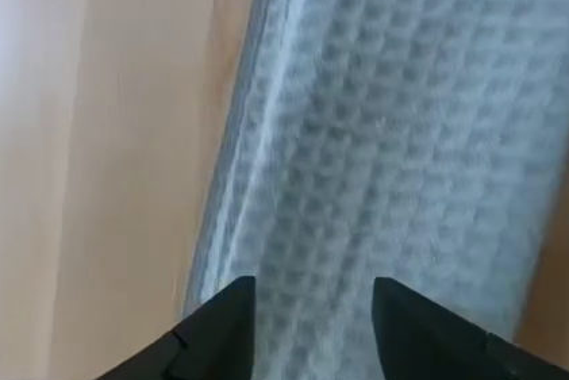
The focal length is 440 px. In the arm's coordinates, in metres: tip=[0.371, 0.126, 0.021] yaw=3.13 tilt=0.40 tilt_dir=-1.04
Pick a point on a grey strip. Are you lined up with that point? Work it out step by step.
Grey strip: pixel (314, 327)
Going straight down, the gripper lands at: (330, 286)
Offset right in the picture ≈ -0.005 m
Offset up in the picture ≈ -0.012 m
Picture right, in the arm's axes = (cos(yaw), sin(yaw)) = (cos(3.13), sin(3.13)) = (-1.000, 0.012)
Picture up, in the arm's axes = (-sin(yaw), cos(yaw)) = (-0.012, -1.000)
Move = offset right × picture right + offset up × picture up = -0.005 × (-1.000, 0.012) + (-0.012) × (-0.012, -1.000) = (0.005, 0.012) m
Target = tip + move = (0.371, 0.126) + (0.005, 0.012) = (0.376, 0.138) m
Length of the move = √(0.005² + 0.012²) = 0.013 m
Lined up (within 0.02 m)? 0.013 < 0.02, so yes
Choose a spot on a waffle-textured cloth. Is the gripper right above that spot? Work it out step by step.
Waffle-textured cloth: pixel (385, 167)
Going straight down, the gripper lands at: (330, 286)
Offset right in the picture ≈ 0.016 m
Offset up in the picture ≈ 0.035 m
Picture right, in the arm's axes = (cos(yaw), sin(yaw)) = (cos(3.13), sin(3.13)) = (-1.000, 0.012)
Picture up, in the arm's axes = (-sin(yaw), cos(yaw)) = (-0.012, -1.000)
Move = offset right × picture right + offset up × picture up = 0.016 × (-1.000, 0.012) + 0.035 × (-0.012, -1.000) = (-0.016, -0.035) m
Target = tip + move = (0.371, 0.126) + (-0.016, -0.035) = (0.355, 0.091) m
Length of the move = √((-0.016)² + (-0.035)²) = 0.038 m
Lined up (within 0.02 m)? 0.038 ≥ 0.02, so no
